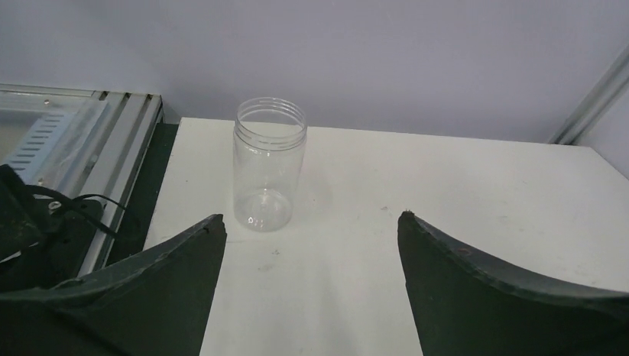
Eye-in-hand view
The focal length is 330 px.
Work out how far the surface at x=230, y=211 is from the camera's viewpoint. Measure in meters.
0.353 m, roughly.
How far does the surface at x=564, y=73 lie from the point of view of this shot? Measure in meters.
0.552 m, roughly.
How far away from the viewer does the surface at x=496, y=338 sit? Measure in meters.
Approximately 0.071 m.
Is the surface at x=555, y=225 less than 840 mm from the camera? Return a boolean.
True
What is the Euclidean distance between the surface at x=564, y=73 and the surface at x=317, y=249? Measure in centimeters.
Best guess: 53.1 cm.
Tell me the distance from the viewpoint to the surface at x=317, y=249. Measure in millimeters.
Close to 337 mm.
